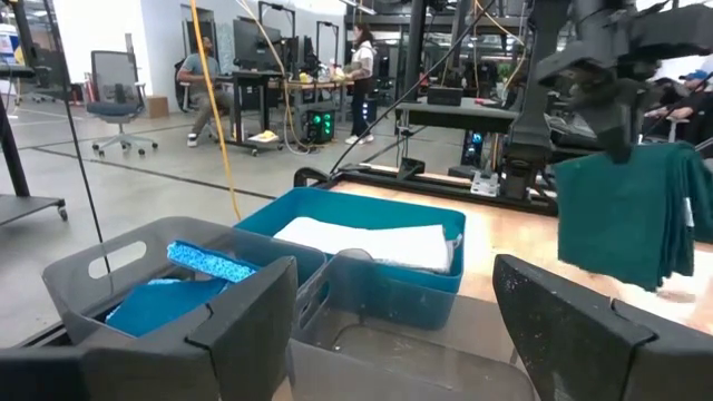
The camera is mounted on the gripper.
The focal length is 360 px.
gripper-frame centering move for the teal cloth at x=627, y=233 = right 26.3 cm, down 9.7 cm
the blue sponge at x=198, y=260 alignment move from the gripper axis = left 13.9 cm, down 8.4 cm
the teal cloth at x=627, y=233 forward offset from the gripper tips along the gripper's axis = 23.8 cm
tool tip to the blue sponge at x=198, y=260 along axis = 15.7 cm
